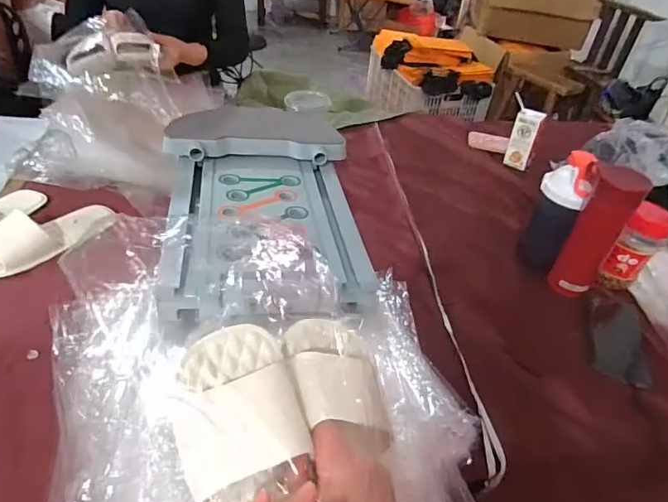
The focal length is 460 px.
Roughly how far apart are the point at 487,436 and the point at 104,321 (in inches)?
19.91

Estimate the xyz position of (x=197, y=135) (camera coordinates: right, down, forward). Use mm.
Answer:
(-257, -217, 867)

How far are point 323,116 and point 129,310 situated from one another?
0.784 m

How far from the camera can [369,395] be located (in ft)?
1.346

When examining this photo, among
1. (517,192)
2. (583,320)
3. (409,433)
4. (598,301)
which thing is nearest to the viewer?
(409,433)

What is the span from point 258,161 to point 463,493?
2.174 feet

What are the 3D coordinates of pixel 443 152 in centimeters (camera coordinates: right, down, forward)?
(29.3, -26.3, 123.6)

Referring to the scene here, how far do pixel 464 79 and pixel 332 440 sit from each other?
8.558 ft

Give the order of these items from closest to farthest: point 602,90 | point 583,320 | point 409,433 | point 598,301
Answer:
point 409,433
point 583,320
point 598,301
point 602,90

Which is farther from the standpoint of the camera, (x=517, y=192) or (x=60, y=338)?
(x=517, y=192)

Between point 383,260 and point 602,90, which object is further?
point 602,90

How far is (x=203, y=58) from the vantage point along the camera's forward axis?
1.233 m

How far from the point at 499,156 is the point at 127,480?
3.683 feet

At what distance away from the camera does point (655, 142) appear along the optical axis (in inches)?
40.66

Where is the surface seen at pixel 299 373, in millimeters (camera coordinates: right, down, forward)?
(-31, 108, 405)

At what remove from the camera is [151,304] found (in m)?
0.639

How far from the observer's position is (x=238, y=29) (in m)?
1.373

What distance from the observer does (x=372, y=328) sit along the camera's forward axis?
2.037 ft

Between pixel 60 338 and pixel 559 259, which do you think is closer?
pixel 60 338

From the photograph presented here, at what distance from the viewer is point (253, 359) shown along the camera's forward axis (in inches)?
15.87

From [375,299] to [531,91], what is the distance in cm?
240.5

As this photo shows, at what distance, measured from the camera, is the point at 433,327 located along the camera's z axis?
2.265ft

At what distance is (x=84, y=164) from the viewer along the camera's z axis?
0.829m
